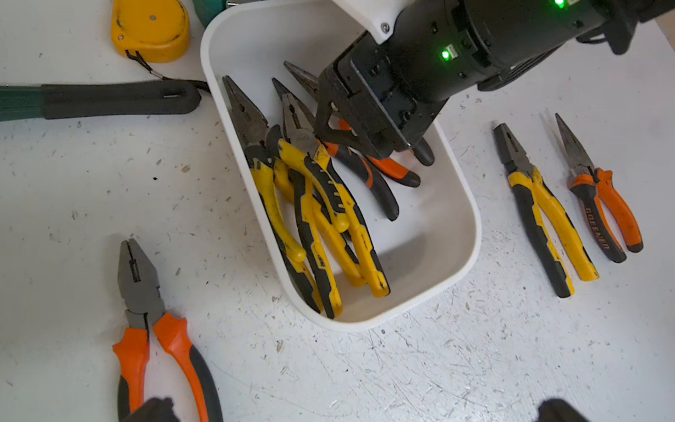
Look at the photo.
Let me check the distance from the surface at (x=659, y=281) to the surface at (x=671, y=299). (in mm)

23

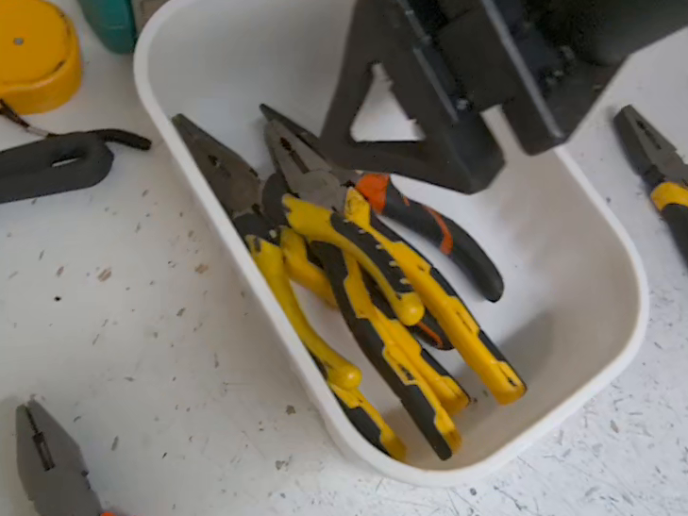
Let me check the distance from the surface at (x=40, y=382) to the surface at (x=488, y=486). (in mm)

211

